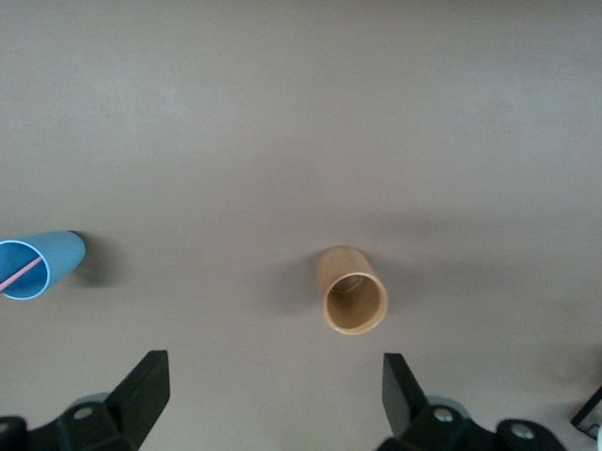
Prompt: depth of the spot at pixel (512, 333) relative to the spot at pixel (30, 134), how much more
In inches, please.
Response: The spot at pixel (512, 333) sits deeper in the scene than the spot at pixel (30, 134), by 3.4 inches.

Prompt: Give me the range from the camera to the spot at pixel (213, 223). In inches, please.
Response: The distance from the camera to the spot at pixel (213, 223) is 21.2 inches.

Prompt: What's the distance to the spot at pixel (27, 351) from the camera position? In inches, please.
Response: The depth at the spot at pixel (27, 351) is 22.8 inches.

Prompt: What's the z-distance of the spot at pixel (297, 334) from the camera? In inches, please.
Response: Along the camera's viewing axis, the spot at pixel (297, 334) is 22.9 inches out.

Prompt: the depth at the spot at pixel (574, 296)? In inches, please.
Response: The spot at pixel (574, 296) has a depth from the camera of 22.8 inches.

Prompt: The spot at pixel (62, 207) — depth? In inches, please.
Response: The distance between the camera and the spot at pixel (62, 207) comes out to 20.8 inches.

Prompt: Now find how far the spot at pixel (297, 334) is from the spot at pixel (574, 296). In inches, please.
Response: Going straight from the spot at pixel (574, 296) to the spot at pixel (297, 334) covers 17.6 inches.

